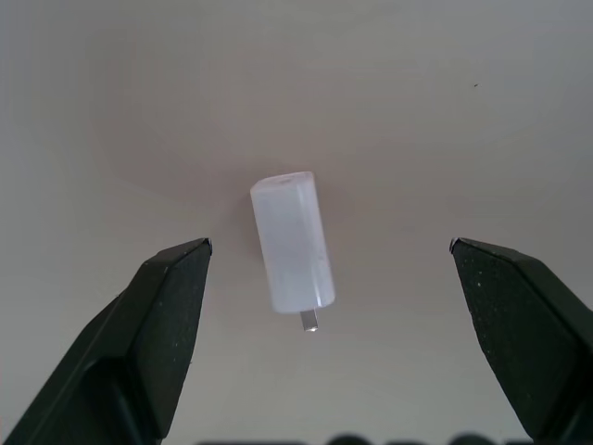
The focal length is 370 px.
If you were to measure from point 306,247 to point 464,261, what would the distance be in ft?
0.18

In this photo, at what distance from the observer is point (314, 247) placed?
134 millimetres

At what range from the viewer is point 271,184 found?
0.435 feet

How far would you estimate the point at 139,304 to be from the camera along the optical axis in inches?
2.55

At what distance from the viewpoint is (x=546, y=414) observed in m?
0.07

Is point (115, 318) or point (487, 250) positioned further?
point (487, 250)

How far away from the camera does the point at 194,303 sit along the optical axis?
0.09 meters

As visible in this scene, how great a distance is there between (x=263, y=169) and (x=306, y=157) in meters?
0.02

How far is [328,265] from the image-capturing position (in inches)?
5.45

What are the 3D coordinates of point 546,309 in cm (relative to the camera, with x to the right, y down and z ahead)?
(4.5, 1.5, 6.5)

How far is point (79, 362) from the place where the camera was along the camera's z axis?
2.32 inches

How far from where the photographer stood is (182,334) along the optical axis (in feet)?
0.26

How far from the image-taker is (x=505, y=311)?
77 millimetres

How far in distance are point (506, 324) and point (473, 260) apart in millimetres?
20

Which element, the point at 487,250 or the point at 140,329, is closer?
the point at 140,329

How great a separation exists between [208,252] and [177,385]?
37mm

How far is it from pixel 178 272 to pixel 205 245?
2.3 cm

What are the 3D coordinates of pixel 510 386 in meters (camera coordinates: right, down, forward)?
(0.045, 0.034, 0.075)

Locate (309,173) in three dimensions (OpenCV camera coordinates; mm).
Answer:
(5, -20, 143)
